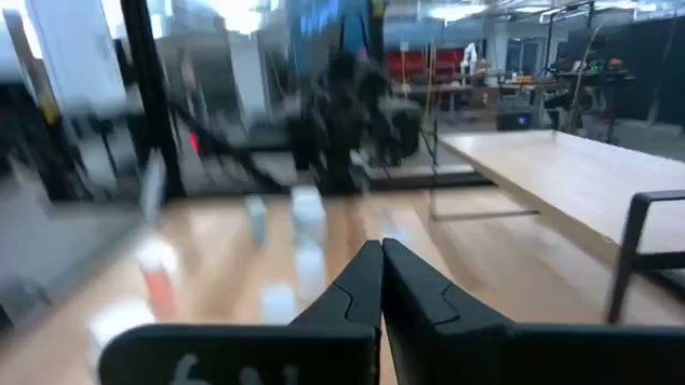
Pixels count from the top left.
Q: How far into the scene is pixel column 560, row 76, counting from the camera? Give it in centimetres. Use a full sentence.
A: Relative to the camera, pixel column 560, row 76 sits at a depth of 295.6 centimetres.
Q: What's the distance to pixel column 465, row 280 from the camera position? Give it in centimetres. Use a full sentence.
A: The distance between the lens and pixel column 465, row 280 is 42.9 centimetres.
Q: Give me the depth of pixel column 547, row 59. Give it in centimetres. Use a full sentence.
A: Pixel column 547, row 59 sits 294.1 centimetres from the camera.
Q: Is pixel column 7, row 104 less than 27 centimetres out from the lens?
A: No
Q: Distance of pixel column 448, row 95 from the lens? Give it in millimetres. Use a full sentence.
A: The distance between the lens and pixel column 448, row 95 is 3142 millimetres.
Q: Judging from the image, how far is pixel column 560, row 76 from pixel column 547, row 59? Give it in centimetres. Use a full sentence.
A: Pixel column 547, row 59 lies at a distance from pixel column 560, row 76 of about 18.0 centimetres.
